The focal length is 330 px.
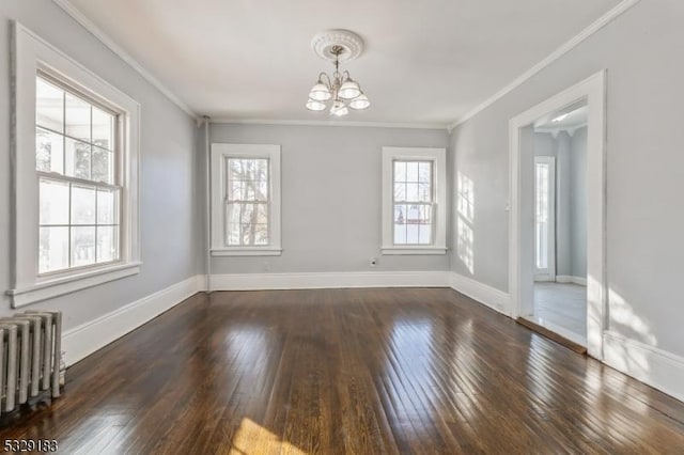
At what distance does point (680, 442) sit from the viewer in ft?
5.49

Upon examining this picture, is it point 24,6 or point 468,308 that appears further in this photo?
point 468,308

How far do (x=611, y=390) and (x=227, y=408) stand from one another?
8.22 feet

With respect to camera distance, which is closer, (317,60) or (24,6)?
(24,6)

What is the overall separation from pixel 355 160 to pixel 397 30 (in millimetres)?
2811

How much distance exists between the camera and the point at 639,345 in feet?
7.71

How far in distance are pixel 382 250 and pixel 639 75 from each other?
3840 millimetres

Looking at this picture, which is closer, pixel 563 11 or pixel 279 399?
pixel 279 399

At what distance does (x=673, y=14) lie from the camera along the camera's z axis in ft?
7.07

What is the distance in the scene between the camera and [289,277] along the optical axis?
546 centimetres

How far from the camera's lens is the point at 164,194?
4.17m

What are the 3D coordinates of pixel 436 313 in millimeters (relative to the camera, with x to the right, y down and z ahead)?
(1169, 1063, 4062)

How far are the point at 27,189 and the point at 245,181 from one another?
3.32 meters

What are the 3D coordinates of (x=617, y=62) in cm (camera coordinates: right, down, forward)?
(214, -128, 255)

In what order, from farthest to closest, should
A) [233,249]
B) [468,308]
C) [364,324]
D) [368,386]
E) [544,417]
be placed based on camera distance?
[233,249] → [468,308] → [364,324] → [368,386] → [544,417]

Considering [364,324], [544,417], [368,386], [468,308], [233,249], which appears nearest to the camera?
[544,417]

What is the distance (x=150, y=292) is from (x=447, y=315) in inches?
139

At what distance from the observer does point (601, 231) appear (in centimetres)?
269

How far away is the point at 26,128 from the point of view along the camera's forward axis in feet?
7.20

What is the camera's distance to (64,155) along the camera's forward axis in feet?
8.67

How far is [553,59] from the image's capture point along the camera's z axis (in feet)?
10.6

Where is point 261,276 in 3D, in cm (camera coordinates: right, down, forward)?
(-133, 80, 542)

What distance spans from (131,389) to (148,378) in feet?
0.52
